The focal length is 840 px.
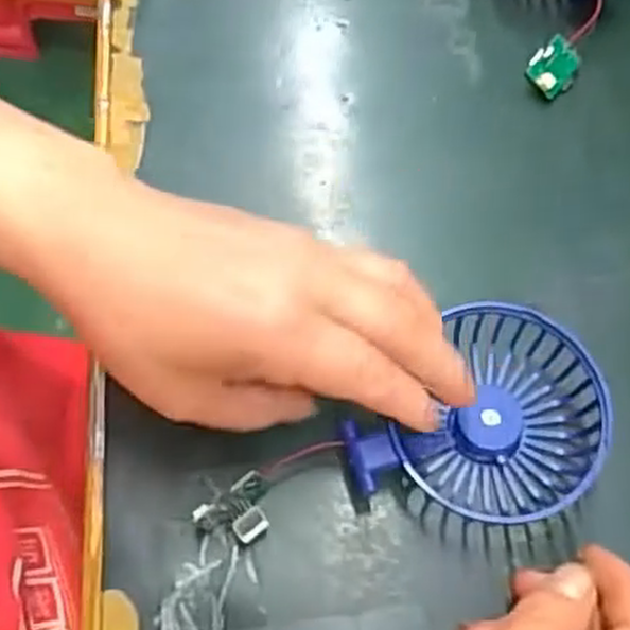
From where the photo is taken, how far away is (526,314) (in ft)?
1.156

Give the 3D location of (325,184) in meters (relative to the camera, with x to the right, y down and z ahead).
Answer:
(0.005, -0.065, 0.417)

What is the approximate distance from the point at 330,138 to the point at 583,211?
130 mm

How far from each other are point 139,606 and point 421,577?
112 mm

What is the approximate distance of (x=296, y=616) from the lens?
0.338m

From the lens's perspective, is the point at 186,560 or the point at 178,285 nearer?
the point at 178,285

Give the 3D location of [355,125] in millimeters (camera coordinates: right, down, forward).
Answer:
(21, -97, 426)

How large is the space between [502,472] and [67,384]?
21.8 centimetres

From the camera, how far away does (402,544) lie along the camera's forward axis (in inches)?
13.73

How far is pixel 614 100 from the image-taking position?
43.4 cm

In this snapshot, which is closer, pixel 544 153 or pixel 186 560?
pixel 186 560

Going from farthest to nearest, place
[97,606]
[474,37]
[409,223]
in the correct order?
[474,37] > [409,223] > [97,606]

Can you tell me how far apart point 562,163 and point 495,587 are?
20.6 cm

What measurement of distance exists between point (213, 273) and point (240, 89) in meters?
0.173

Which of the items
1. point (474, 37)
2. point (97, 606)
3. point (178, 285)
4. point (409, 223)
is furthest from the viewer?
point (474, 37)

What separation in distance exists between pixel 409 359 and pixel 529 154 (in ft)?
0.546

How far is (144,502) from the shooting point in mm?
355

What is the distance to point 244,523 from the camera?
341 millimetres

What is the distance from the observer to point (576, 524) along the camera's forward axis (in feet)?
1.144

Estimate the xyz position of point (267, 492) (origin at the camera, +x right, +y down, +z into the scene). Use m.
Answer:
(-0.019, 0.074, 0.356)

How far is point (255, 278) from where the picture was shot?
0.936ft

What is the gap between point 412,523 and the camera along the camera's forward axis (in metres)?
0.354
